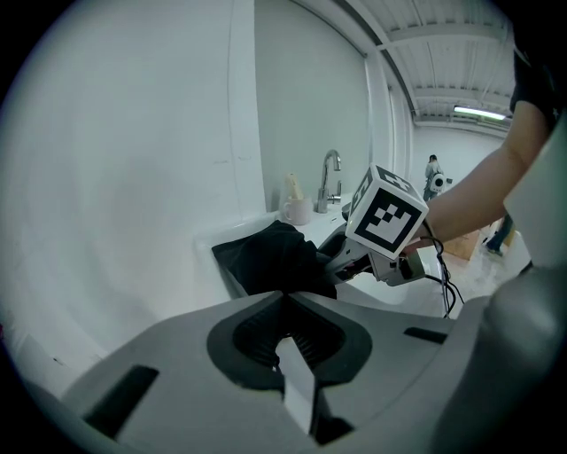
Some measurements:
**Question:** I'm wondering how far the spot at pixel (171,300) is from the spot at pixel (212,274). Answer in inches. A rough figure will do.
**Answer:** 11 in

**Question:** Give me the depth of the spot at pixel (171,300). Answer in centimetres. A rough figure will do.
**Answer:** 33 cm

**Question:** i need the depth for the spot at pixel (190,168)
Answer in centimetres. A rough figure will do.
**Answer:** 30 cm

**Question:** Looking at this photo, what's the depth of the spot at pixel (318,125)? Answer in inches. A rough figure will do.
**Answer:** 27 in

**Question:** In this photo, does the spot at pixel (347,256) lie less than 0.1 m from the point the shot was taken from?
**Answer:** no

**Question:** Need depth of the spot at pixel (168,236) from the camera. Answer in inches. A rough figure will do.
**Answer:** 12 in

